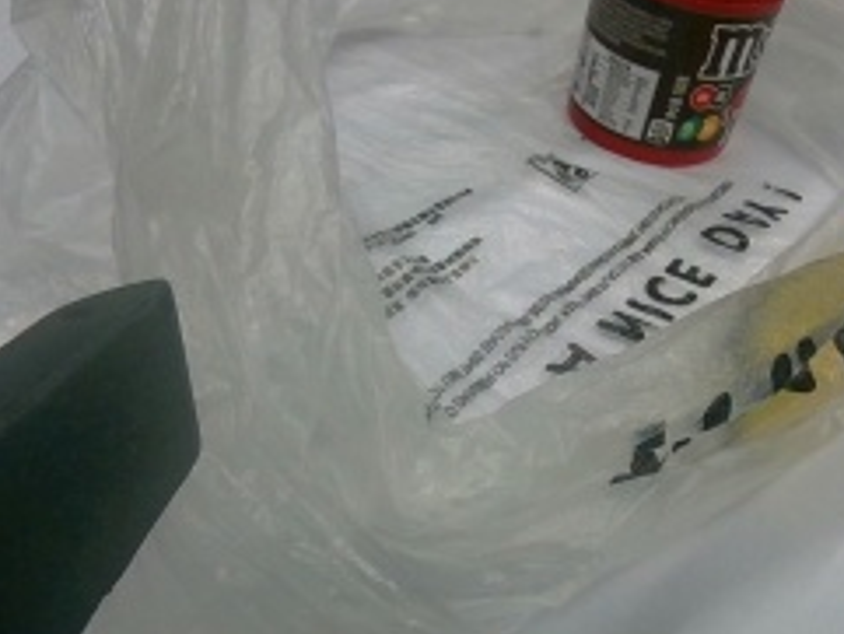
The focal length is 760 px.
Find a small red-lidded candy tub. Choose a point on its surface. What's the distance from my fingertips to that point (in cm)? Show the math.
Where the fingertips would meet: pixel (549, 296), depth ≈ 10.8 cm
Small red-lidded candy tub: pixel (674, 29), depth ≈ 24.6 cm
Forward = object depth − fingertip depth = 24.6 − 10.8 = 13.8 cm
Right of the fingertips ≈ 4.7 cm
Down from the fingertips ≈ -9.2 cm
Total distance = √(forward² + right² + down²) = √(13.8² + 4.7² + (-9.2)²) = 17.2 cm
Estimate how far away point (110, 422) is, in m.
0.073
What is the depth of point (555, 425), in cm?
14.5
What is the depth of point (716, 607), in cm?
16.3
